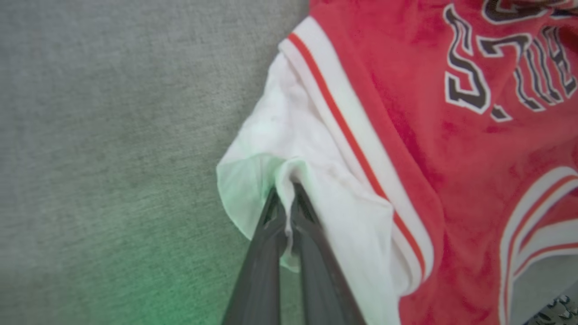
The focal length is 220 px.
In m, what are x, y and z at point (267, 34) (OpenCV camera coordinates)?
(-0.008, -0.055, 0.101)

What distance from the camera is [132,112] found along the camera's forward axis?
3.42 inches

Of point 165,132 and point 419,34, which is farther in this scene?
point 419,34

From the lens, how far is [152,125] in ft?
0.29

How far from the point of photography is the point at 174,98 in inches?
3.55

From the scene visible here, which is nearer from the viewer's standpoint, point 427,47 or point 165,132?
point 165,132

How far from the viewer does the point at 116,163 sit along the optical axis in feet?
0.28

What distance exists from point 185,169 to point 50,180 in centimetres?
4.9

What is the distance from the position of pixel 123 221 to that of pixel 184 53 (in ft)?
0.24

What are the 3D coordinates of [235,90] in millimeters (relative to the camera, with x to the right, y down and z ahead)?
(-22, -27, 95)

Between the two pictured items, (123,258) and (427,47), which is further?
(427,47)

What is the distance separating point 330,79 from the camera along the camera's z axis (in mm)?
106

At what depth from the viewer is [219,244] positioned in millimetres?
90

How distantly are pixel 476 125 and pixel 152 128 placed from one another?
17.2cm

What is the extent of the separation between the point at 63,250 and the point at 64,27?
0.09 metres

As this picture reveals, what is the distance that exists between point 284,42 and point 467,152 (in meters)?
0.12

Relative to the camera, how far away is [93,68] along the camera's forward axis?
0.09m

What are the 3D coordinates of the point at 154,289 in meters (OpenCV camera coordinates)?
(-0.052, 0.053, 0.085)

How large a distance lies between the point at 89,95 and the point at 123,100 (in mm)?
13

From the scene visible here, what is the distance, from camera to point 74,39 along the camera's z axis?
87 mm

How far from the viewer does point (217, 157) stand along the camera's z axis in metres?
0.09
